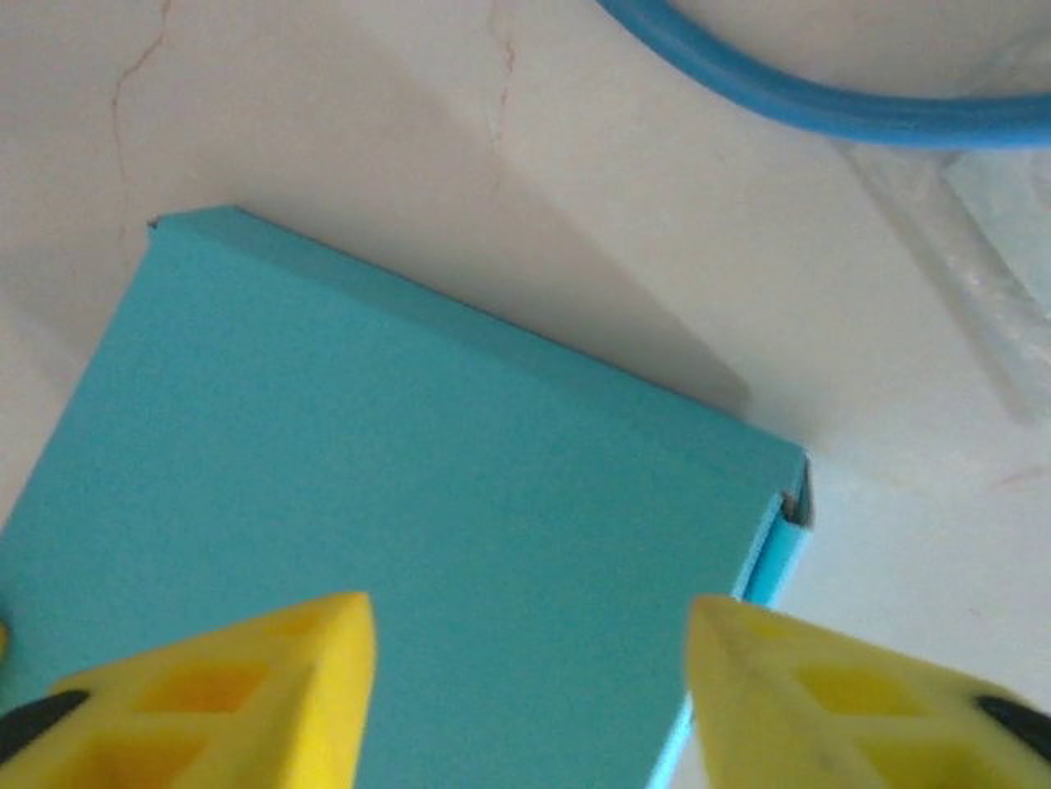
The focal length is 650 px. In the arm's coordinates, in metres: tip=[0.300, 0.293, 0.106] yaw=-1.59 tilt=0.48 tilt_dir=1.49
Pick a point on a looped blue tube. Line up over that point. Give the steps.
Looped blue tube: pixel (1015, 122)
Spot straight below the gripper: (656, 445)
Error right in the picture ≈ 0.051 m
Error up in the picture ≈ 0.066 m
Picture right, in the arm's axes = (cos(yaw), sin(yaw)) = (cos(-1.59), sin(-1.59)) = (-0.019, -1.000)
Picture up, in the arm's axes = (-sin(yaw), cos(yaw)) = (1.000, -0.019)
Move = error right · picture right + error up · picture up = 0.051 · (-0.019, -1.000) + 0.066 · (1.000, -0.019) = (0.065, -0.052) m
Target = tip + move = (0.300, 0.293) + (0.065, -0.052) = (0.365, 0.241) m
Distance to move = √(0.065² + (-0.052)²) = 0.083 m
Already lined up (within 0.02 m)? 0.083 ≥ 0.02, so no
